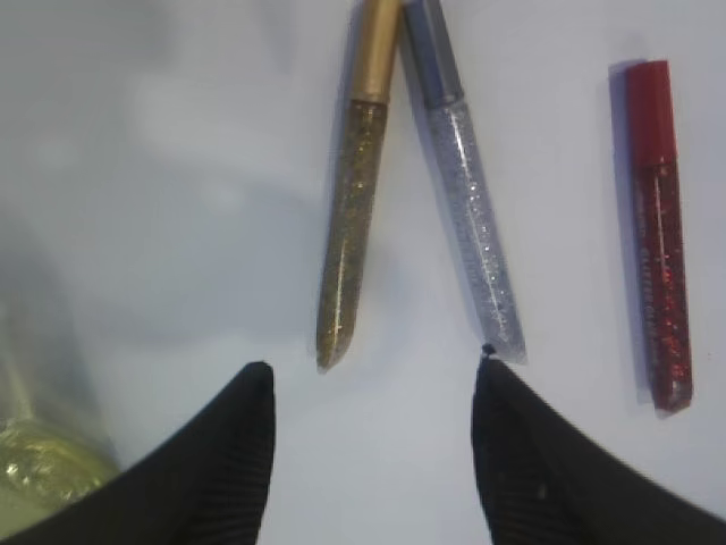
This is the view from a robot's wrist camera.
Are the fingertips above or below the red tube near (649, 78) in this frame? below
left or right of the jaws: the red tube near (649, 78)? right
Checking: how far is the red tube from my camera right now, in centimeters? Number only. 17.8
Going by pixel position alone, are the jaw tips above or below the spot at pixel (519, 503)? above
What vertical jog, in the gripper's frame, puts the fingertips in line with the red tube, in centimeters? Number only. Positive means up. +6.1
